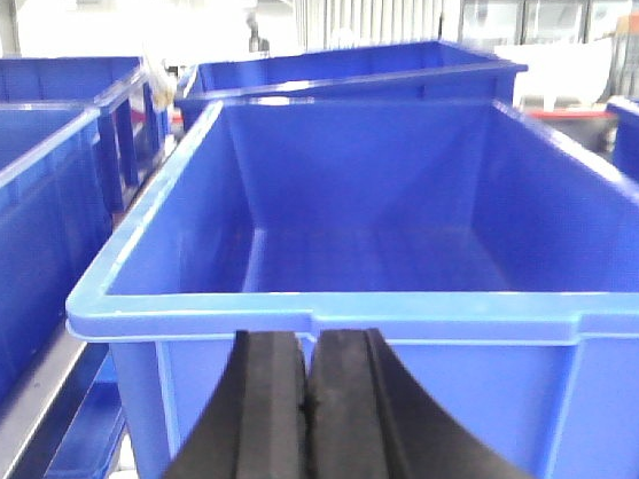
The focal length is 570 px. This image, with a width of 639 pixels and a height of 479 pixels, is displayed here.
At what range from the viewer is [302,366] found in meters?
0.101

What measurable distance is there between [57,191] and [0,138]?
17.3 centimetres

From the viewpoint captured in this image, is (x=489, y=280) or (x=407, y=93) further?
(x=407, y=93)

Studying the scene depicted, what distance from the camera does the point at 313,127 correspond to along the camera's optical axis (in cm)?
69.5

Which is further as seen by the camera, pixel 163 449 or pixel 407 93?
pixel 407 93

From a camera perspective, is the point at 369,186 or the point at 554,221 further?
the point at 369,186

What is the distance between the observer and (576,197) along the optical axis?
0.473 metres

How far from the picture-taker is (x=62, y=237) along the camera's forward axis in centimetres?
55.0

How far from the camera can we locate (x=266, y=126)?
2.274 ft

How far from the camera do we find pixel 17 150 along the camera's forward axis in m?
0.651

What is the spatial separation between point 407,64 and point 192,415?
862 millimetres

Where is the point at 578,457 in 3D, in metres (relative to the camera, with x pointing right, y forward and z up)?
(0.142, 0.324, -0.120)

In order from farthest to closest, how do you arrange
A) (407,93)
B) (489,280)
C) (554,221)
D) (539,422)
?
1. (407,93)
2. (489,280)
3. (554,221)
4. (539,422)

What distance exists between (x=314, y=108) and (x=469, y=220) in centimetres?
24.6

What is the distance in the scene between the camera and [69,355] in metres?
0.485

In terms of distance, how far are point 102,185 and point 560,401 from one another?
1.795 ft

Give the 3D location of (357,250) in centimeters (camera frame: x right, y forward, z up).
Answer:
(4.6, 68.8, -1.3)

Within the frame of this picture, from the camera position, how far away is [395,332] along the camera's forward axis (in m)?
0.262

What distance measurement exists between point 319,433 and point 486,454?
23mm

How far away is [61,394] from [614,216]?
43.8cm

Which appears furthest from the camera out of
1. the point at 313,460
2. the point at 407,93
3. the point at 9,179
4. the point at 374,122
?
the point at 407,93

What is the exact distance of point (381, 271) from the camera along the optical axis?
0.640 metres

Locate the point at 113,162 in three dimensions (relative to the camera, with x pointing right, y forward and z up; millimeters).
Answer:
(-261, 710, 98)
